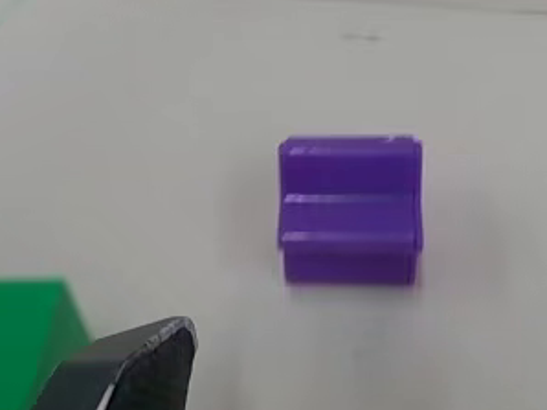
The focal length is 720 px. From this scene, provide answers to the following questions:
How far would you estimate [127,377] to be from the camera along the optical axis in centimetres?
7.5

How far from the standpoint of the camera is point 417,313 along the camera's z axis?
5.73 inches

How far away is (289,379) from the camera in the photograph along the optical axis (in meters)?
0.14

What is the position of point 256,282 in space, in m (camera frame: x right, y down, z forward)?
(-0.004, 0.017, 0.154)

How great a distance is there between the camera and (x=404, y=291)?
0.15 metres

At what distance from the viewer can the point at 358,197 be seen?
0.15 metres

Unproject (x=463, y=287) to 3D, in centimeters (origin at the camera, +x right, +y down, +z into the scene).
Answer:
(4.0, 1.8, 14.9)

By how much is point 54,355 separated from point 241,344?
0.04 meters

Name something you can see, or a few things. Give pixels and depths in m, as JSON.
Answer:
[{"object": "purple block", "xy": [351, 208], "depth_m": 0.151}]

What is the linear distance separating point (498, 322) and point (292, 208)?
1.90 inches

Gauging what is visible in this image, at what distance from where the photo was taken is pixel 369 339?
14.1cm

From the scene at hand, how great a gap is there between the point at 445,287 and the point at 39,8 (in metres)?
0.17

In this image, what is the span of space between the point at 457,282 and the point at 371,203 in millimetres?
25

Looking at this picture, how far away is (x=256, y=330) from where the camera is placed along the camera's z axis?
0.14 metres

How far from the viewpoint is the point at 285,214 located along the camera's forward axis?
150mm
